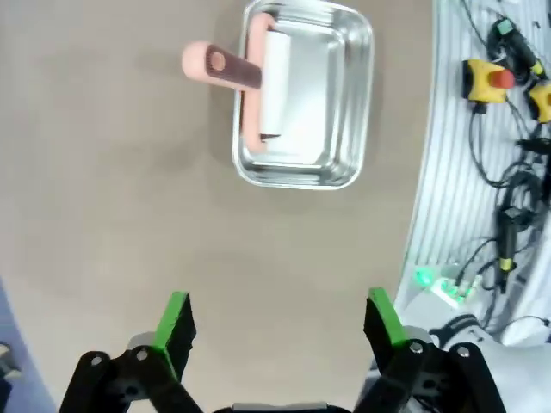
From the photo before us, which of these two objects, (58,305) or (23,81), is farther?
(58,305)

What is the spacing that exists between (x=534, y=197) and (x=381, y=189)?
0.57 m

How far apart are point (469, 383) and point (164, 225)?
1.098 feet

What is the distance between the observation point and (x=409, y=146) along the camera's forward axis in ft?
1.21

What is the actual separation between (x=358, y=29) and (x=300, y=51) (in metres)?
0.07

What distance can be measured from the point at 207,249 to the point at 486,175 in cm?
59.8

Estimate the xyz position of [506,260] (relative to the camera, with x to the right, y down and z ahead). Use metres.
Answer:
(0.569, 0.120, 0.613)

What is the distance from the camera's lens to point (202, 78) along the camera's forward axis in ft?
0.56

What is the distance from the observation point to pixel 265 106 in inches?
10.85

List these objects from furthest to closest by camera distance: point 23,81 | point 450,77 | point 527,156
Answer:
point 527,156 → point 450,77 → point 23,81

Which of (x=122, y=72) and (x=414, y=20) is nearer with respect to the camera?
(x=122, y=72)

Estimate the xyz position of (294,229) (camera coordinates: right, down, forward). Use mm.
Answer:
(23, 22, 375)

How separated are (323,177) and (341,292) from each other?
0.18m

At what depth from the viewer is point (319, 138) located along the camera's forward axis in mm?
345

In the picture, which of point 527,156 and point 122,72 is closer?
point 122,72

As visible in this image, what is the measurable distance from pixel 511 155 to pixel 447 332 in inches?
16.94

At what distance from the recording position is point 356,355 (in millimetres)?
466

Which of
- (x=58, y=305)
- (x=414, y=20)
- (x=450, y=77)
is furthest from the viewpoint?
(x=450, y=77)

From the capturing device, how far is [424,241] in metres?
0.59

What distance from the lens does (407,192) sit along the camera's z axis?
0.39 m

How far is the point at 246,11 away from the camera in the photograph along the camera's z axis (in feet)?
0.79

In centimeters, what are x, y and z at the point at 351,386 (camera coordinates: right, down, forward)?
(13.9, 31.8, 49.4)

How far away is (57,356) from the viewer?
0.38m
